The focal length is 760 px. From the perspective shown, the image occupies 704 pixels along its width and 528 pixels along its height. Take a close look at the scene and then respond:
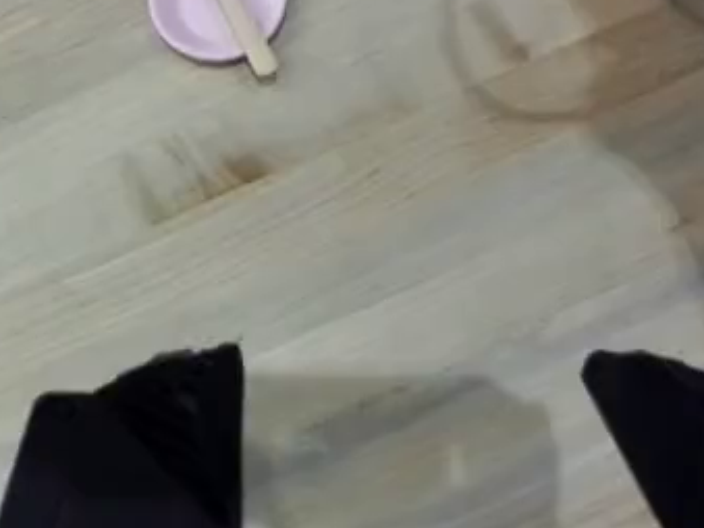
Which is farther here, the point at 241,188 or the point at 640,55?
the point at 640,55

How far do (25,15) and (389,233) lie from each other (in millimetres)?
251

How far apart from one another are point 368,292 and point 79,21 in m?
0.23

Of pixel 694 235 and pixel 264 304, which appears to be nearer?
pixel 264 304

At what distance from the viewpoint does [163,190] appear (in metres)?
0.42

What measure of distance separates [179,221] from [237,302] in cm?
5.7

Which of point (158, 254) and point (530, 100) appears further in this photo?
point (530, 100)

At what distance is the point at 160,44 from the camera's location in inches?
17.43

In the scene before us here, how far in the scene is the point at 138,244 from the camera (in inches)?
16.44

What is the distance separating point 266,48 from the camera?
43.1 centimetres

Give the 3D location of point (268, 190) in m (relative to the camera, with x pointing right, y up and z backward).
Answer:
(-0.048, 0.042, -0.431)

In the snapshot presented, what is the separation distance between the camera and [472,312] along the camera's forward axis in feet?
1.40

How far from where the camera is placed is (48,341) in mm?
402

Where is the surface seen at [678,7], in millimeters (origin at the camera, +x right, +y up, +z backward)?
(184, 146, -475)

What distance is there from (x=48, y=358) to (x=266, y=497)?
0.14 meters

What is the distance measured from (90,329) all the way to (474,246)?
219mm

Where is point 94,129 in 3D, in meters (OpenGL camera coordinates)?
(-0.149, 0.078, -0.429)

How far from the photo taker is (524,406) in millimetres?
420

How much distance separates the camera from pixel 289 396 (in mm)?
409

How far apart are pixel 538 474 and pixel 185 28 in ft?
1.04

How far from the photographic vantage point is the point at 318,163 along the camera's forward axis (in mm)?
437
